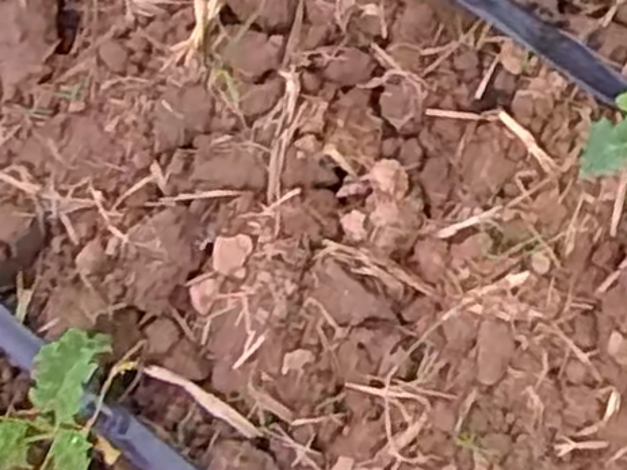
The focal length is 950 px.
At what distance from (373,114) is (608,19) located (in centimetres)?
17.5

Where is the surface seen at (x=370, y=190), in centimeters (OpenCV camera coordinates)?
(4.0, -3.1, 65.5)

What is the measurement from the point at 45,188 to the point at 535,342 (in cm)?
35.9

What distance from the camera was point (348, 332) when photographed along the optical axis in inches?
25.07

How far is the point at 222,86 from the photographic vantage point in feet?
2.211

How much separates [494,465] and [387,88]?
26.3 cm

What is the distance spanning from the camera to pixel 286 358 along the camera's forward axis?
25.17 inches

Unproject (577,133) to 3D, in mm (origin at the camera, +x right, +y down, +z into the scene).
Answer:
(178, -68, 624)

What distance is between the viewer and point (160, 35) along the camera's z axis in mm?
687

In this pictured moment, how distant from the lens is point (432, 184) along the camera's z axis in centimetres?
64.8

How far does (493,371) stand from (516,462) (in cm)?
6.0

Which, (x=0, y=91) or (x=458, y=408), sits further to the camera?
(x=0, y=91)

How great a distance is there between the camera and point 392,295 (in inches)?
25.35

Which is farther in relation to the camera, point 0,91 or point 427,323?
point 0,91

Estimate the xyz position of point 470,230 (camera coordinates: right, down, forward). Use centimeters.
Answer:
(10.7, -0.3, 63.6)

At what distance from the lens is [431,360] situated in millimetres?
637

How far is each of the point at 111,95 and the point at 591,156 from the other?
34.0 centimetres

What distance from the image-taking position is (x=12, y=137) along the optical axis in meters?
0.715

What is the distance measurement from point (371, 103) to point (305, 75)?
0.051m

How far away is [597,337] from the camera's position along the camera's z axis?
0.614 meters
